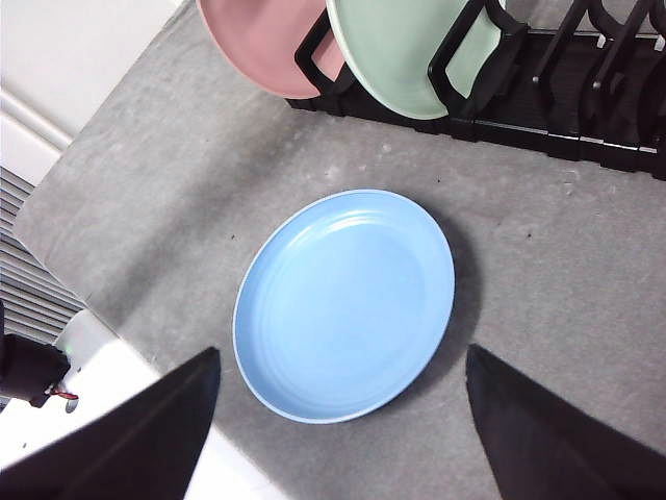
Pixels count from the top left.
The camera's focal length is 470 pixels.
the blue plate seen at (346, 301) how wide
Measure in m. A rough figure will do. Around 0.19 m
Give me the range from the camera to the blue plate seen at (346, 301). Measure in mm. Around 392 mm
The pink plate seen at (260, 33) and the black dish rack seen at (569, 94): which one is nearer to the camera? The black dish rack
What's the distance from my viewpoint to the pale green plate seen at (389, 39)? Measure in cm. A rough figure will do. Around 38 cm
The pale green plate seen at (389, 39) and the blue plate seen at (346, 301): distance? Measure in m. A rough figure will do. Around 0.22 m
